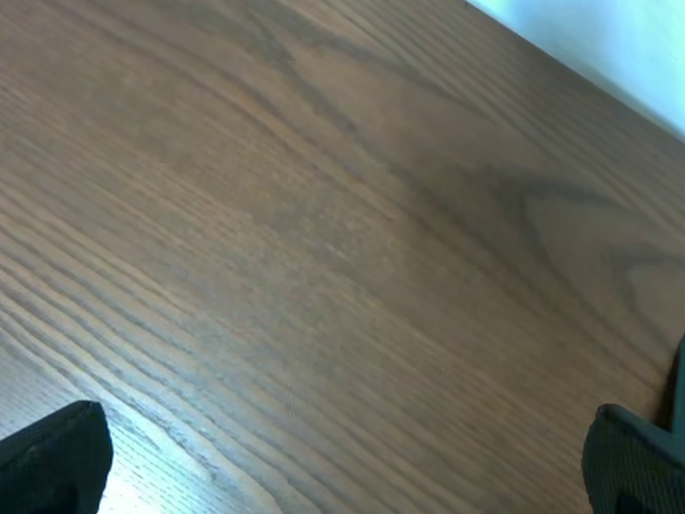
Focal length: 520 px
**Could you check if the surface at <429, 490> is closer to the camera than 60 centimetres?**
Yes.

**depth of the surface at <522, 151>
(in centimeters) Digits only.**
34.7

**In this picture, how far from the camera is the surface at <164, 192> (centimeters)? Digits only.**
32.3

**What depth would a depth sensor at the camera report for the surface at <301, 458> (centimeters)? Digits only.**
31.2

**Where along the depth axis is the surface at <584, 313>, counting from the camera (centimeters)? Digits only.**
33.7

